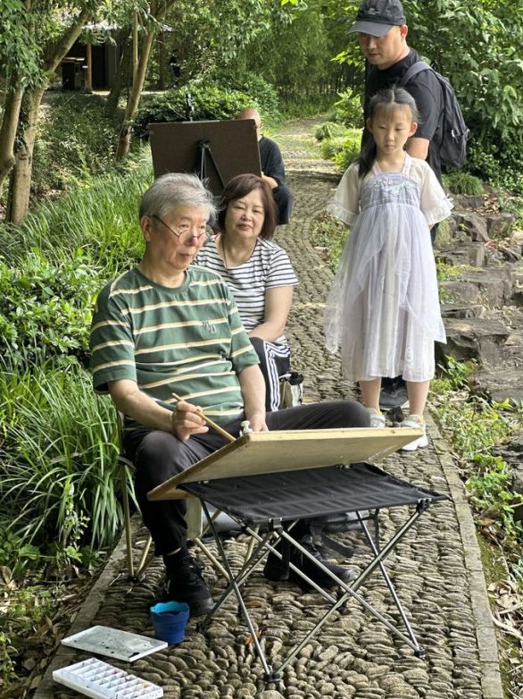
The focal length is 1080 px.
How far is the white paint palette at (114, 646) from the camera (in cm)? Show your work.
Edge pixels: (61, 640), (167, 646)
Real size ≈ 32.2 cm
Size in pixels = √((167 − 61)² + (646 − 640)²) = 106 px
Distance from the camera = focal length × real size ÷ size in pixels = 1080 × 32.2 ÷ 106 = 328.1 cm
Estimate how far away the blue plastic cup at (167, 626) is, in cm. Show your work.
Edge pixels: (170, 601), (170, 645)
Real size ≈ 13.7 cm
Size in pixels = 645 − 601 = 44 px
Distance from the camera = focal length × real size ÷ size in pixels = 1080 × 13.7 ÷ 44 = 336.3 cm
